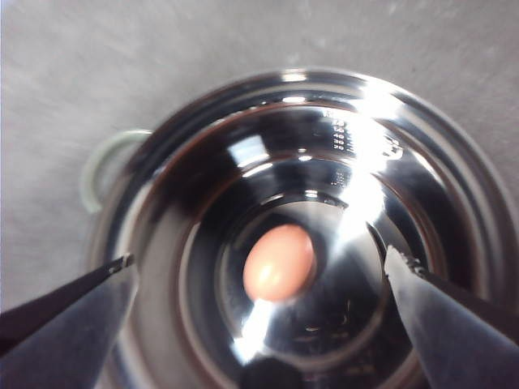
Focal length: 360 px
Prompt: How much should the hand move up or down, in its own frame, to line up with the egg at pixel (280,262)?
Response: down 2.4 inches

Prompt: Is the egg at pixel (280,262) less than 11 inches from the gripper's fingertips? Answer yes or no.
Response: yes

